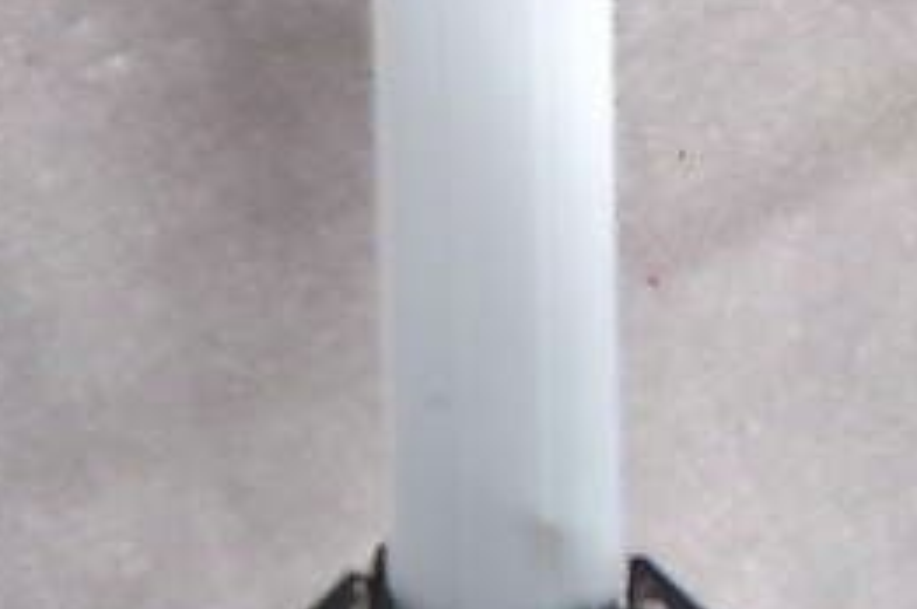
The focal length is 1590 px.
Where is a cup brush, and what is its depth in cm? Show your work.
Position in the image: (488, 78)
Endpoints: (383, 292), (617, 287)
Size in the image = sqrt((617 - 383)^2 + (292 - 287)^2) = 234 px
True size: about 1.7 cm
Depth = focal length * true size / size in the image = 1590 * 1.7 / 234 = 11.6 cm
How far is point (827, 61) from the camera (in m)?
0.34
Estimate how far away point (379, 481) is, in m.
0.32
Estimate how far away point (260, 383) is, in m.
0.32
